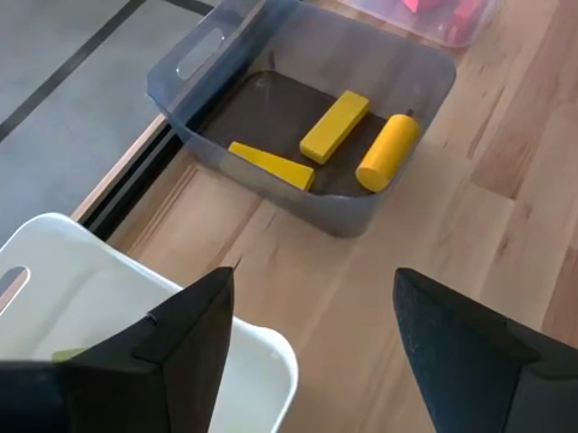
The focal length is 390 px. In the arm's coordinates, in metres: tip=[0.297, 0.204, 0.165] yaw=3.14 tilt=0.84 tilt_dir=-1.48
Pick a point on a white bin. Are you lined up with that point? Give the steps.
White bin: pixel (77, 289)
Where the gripper would land, going straight down: (327, 367)
Offset right in the image ≈ -0.187 m
Offset up in the image ≈ 0.059 m
Image right, in the arm's axes = (cos(yaw), sin(yaw)) = (cos(3.14), sin(3.14)) = (-1.000, 0.002)
Image up, in the arm's axes = (-sin(yaw), cos(yaw)) = (-0.002, -1.000)
Move = offset right · image right + offset up · image up = -0.187 · (-1.000, 0.002) + 0.059 · (-0.002, -1.000) = (0.187, -0.059) m
New position = tip + move = (0.297, 0.204) + (0.187, -0.059) = (0.484, 0.145) m
Length of the move = √(0.187² + (-0.059)²) = 0.196 m
Lined up (within 0.02 m)? 0.196 ≥ 0.02, so no
